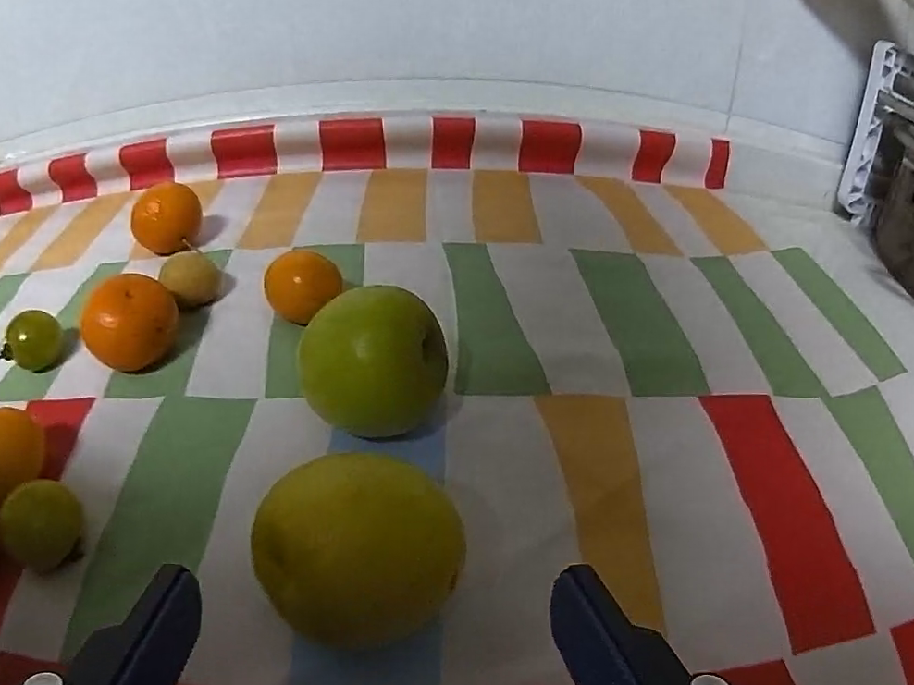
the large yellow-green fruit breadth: 4.9 cm
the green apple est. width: 4.8 cm
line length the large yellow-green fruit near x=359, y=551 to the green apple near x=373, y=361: 6.6 cm
